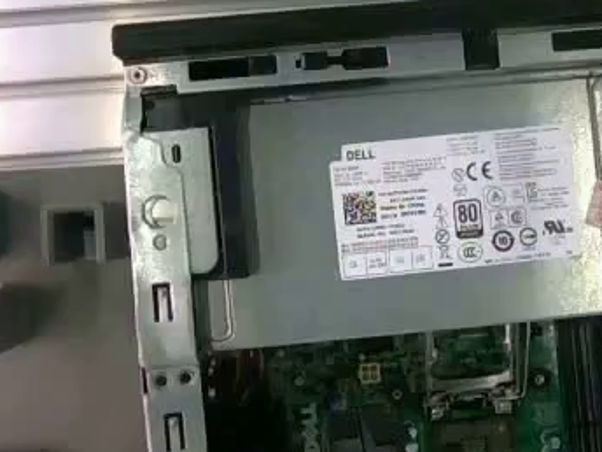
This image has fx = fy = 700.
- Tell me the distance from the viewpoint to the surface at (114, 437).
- approximately 37.6 cm
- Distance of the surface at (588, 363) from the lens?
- approximately 35.8 cm
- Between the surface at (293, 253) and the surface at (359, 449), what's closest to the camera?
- the surface at (359, 449)
